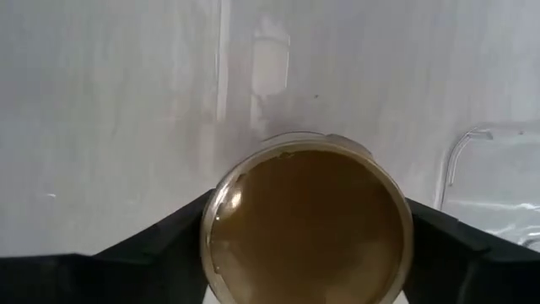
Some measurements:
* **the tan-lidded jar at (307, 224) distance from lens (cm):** 7.8
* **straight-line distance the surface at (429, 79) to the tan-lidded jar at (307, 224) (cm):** 15.0
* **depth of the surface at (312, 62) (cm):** 17.7
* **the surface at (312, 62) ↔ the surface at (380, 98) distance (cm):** 5.0
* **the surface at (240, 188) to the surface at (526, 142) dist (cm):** 20.7
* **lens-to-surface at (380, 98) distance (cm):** 17.9
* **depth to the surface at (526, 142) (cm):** 18.0
